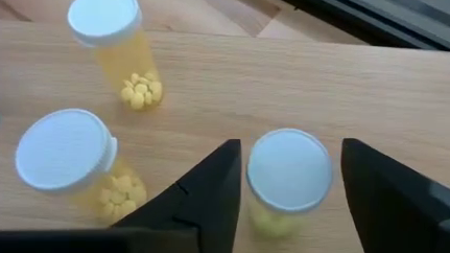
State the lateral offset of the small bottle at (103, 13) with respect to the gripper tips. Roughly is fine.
0.07 m to the left
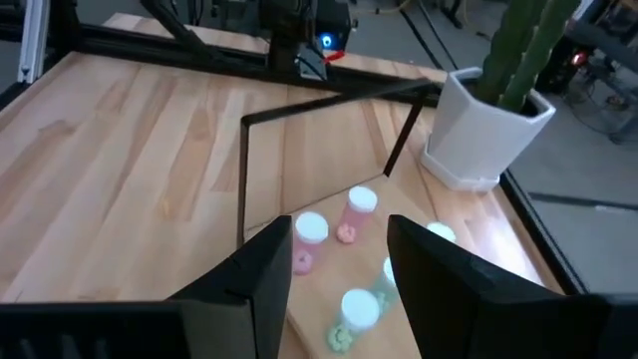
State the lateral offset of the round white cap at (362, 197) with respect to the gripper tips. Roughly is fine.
0.03 m to the right
